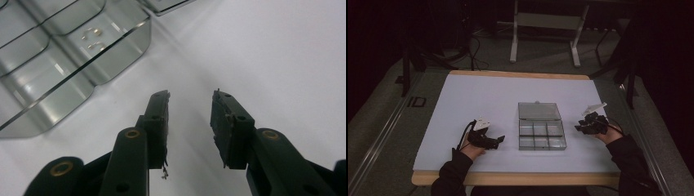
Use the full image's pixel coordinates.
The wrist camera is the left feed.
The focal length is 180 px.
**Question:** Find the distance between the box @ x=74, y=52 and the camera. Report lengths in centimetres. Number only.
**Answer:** 15.8

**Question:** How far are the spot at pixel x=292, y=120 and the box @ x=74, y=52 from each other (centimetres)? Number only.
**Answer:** 21.0

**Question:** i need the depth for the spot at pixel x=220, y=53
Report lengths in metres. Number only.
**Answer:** 0.174

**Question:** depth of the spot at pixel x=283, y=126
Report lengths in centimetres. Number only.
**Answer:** 16.3

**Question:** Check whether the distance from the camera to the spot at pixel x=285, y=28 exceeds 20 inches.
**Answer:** no

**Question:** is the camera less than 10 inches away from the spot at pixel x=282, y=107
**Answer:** yes

